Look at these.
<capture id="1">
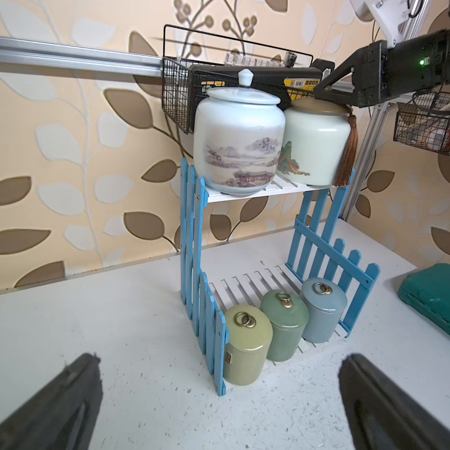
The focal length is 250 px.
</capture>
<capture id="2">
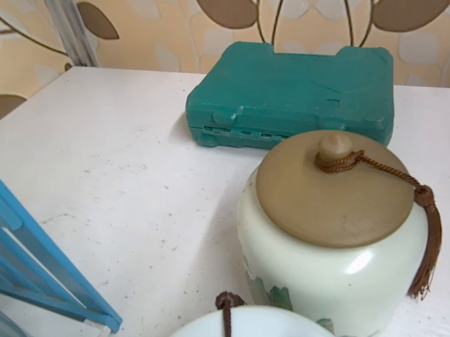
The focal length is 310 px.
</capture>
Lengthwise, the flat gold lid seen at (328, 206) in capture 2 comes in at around nine centimetres.
